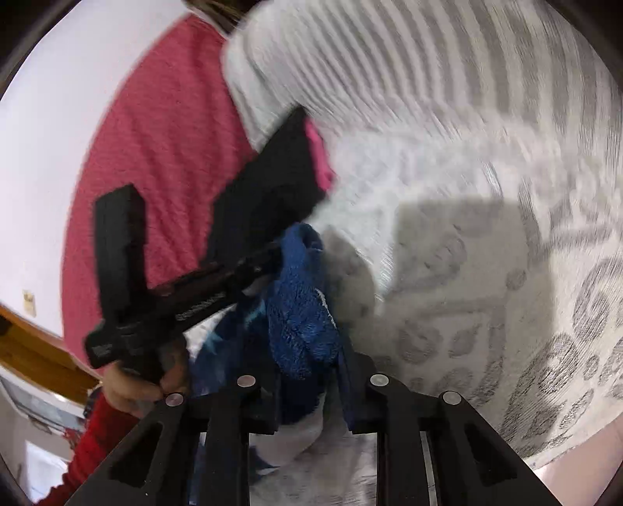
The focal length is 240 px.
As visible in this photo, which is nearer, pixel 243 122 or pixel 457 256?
pixel 457 256

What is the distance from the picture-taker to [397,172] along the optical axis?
218 millimetres

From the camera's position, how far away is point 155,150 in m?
0.471

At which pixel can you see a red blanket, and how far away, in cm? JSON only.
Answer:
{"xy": [155, 155], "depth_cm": 47.7}

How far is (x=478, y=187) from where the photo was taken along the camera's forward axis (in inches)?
5.50

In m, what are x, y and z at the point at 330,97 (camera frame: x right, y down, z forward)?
(0.023, -0.208, 0.229)

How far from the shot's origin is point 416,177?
192 mm

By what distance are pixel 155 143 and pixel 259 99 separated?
32.1 centimetres

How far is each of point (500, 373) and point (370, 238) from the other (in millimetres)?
166

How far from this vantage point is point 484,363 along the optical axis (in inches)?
4.71

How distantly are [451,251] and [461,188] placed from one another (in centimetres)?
5.4

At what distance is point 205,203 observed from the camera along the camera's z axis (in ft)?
1.887

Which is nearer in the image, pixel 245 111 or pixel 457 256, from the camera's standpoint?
pixel 457 256

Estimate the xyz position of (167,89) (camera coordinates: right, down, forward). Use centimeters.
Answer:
(-38.3, -48.6, 40.8)

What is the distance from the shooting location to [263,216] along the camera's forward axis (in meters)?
0.370

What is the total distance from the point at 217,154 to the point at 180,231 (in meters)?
0.232

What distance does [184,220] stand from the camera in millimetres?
577

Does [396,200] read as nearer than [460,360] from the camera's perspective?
No
